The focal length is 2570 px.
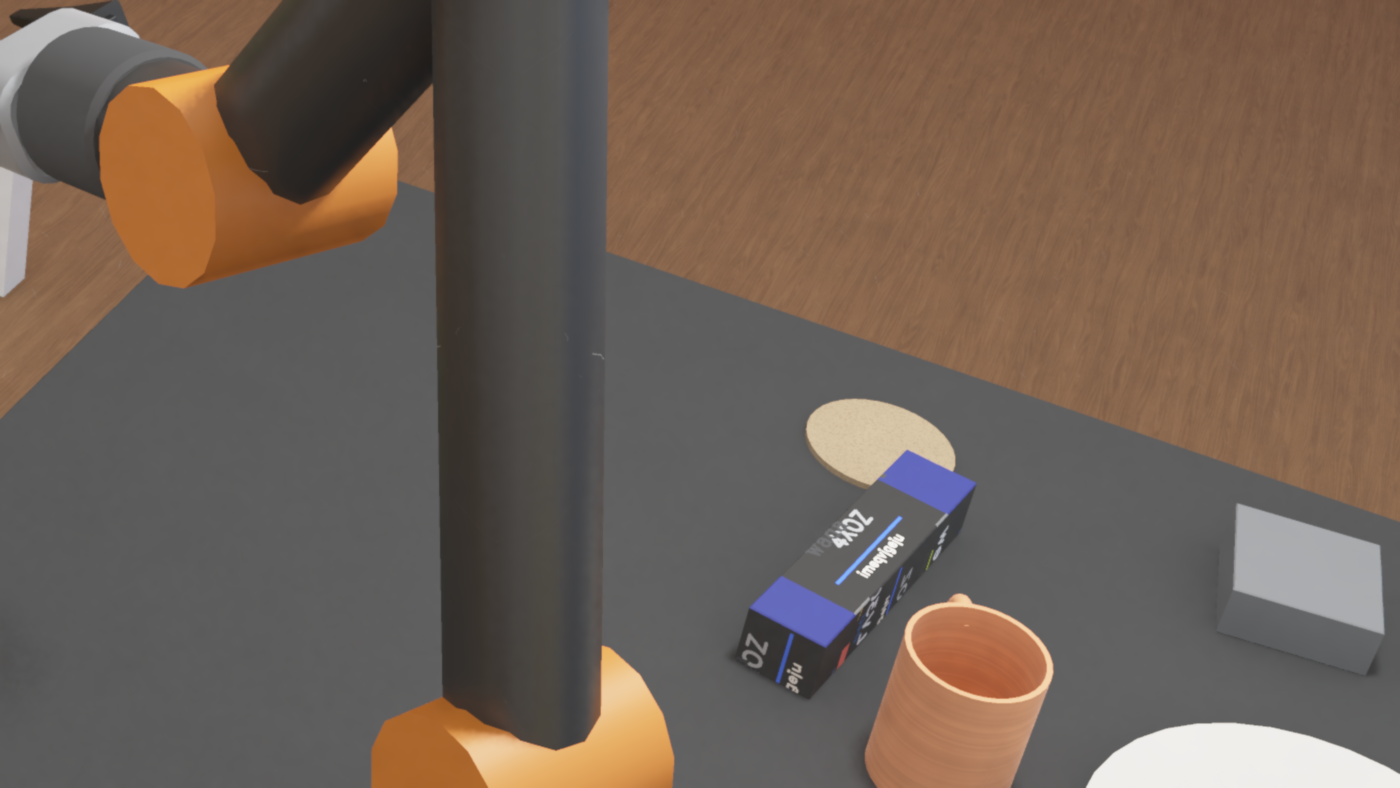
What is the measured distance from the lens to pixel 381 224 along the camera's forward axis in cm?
113.0

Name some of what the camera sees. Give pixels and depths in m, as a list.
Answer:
- coaster [871, 439]: 1.584 m
- mug [952, 721]: 1.277 m

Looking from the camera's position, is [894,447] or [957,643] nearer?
[957,643]

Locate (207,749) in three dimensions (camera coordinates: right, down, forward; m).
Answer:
(-0.238, 0.172, 1.241)

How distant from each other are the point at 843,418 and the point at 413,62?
64.9 centimetres

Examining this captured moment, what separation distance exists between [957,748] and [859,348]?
444 millimetres

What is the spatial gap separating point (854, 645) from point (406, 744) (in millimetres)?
404

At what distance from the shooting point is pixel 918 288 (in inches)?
140.11

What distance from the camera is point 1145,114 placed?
13.742 ft

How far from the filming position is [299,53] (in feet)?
3.313

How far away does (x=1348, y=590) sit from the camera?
1507mm

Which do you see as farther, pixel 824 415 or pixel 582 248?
pixel 824 415

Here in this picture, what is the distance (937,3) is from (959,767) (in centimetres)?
321.4

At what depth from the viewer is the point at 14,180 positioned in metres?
2.981

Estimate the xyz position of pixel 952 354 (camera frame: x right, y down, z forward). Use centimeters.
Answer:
(33.7, -5.3, 343.2)

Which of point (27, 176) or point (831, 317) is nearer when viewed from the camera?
point (27, 176)

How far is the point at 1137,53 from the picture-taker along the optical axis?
438.5cm

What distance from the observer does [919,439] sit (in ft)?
5.234
